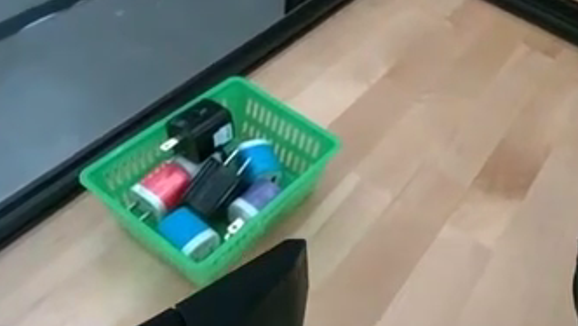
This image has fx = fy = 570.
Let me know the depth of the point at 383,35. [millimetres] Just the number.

636

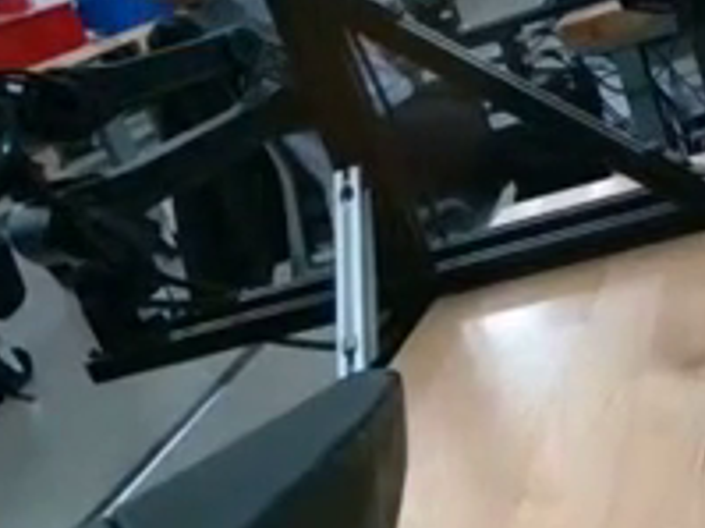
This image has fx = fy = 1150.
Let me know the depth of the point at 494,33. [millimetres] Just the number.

2134

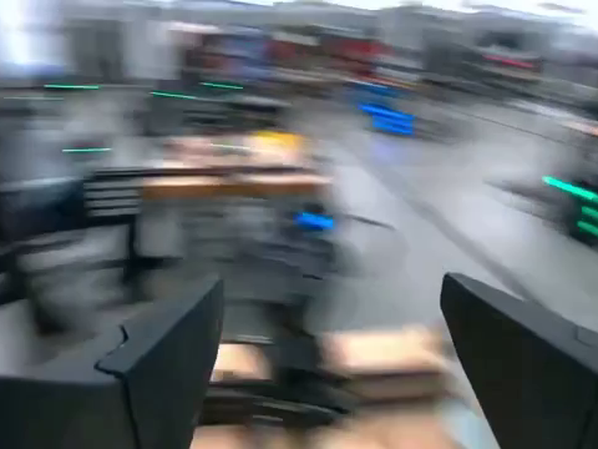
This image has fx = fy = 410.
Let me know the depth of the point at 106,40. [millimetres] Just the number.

2991

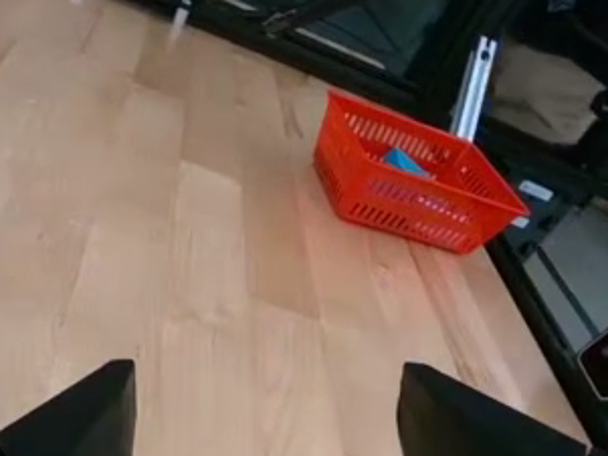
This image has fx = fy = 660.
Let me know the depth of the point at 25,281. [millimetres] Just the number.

294

